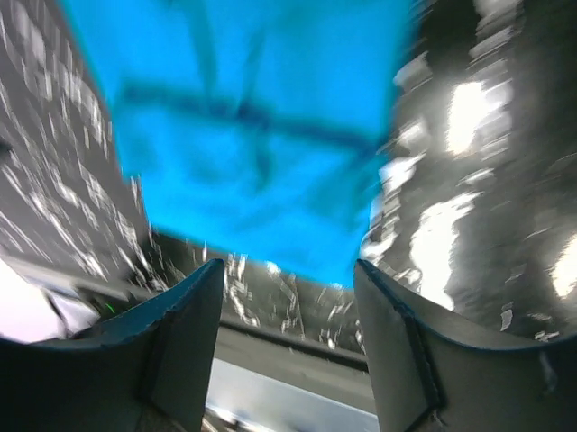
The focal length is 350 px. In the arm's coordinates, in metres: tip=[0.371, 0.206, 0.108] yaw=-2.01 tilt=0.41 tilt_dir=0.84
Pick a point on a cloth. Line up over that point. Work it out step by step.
Cloth: at (249, 105)
Going straight down, the gripper lands at: (346, 157)
Offset right in the picture ≈ -0.063 m
Offset up in the picture ≈ 0.021 m
Picture right, in the arm's axes = (cos(yaw), sin(yaw)) = (cos(-2.01), sin(-2.01)) = (-0.425, -0.905)
Picture up, in the arm's axes = (-sin(yaw), cos(yaw)) = (0.905, -0.425)
Move = offset right * picture right + offset up * picture up = -0.063 * (-0.425, -0.905) + 0.021 * (0.905, -0.425) = (0.046, 0.048) m
Target = tip + move = (0.371, 0.206) + (0.046, 0.048) = (0.417, 0.254) m
Length of the move = sqrt(0.046^2 + 0.048^2) = 0.066 m
Lined up to begin with (within 0.02 m)? 0.066 >= 0.02, so no
